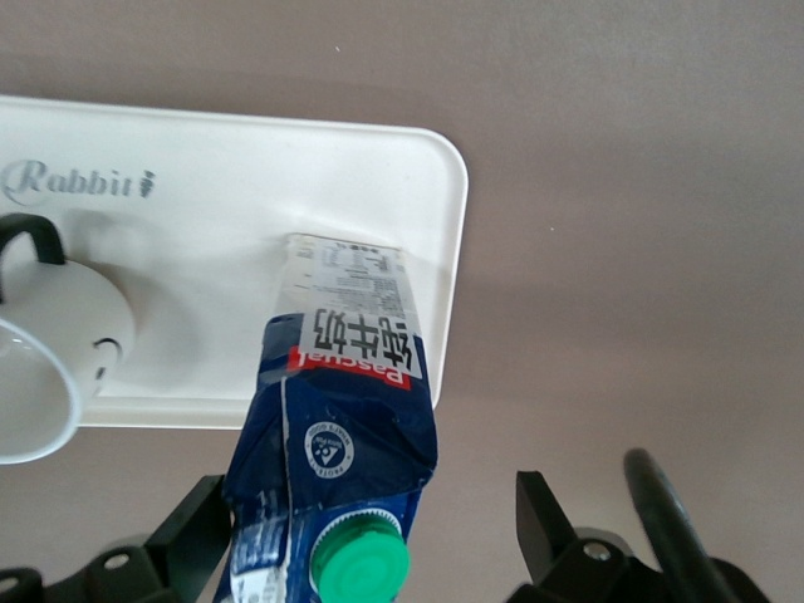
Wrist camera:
distance left right from fingers to the green cap @ <361, 559>, in millimeters? A rough figure will do. Digits only. Use signs: + is left. +1
What is the distance that the fingertips are from the white cup @ <65, 319>, in millimeters? A rough figure will do. Digits only. 202
